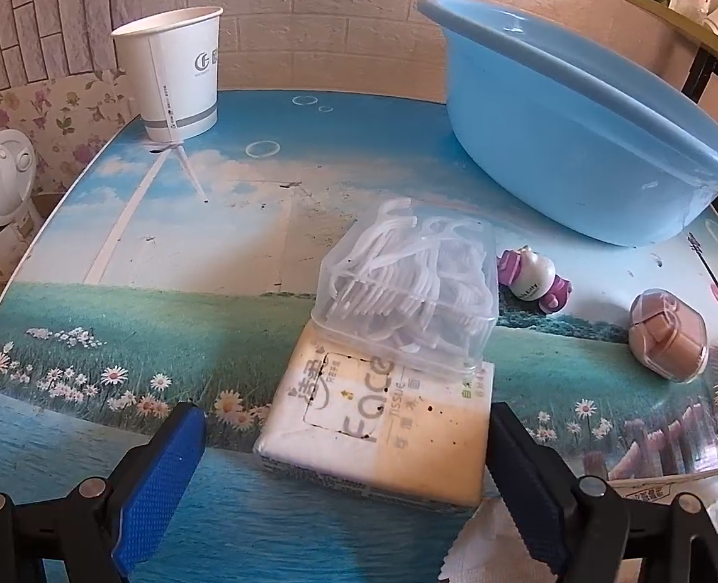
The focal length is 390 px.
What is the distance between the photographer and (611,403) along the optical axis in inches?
5.39

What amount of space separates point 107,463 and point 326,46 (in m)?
0.717

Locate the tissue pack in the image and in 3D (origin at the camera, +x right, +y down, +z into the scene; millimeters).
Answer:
[381,429], at (6, 37, 100)

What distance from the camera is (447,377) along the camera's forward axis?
0.112 metres

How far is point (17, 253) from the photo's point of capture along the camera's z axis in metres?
0.701

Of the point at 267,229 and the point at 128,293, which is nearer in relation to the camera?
the point at 128,293

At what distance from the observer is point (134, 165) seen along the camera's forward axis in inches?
8.20

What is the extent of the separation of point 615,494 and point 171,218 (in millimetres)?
208

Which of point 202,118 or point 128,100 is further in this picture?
point 128,100

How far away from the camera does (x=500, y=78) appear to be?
158 mm

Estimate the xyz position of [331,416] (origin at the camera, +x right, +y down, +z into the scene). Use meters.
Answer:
(-0.007, 0.034, 0.102)

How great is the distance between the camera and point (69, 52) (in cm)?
54.4

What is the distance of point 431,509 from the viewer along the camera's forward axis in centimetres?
10.4

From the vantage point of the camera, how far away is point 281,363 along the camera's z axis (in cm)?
13.6

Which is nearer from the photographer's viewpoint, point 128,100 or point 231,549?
point 231,549

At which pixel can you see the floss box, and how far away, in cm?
(412, 284), 11.6 cm

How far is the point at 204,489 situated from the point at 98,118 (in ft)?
3.095

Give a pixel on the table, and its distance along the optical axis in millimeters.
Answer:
(228,561), 90 millimeters

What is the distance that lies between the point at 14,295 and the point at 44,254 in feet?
0.097

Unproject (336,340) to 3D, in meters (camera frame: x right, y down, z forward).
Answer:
(-0.007, 0.015, 0.116)
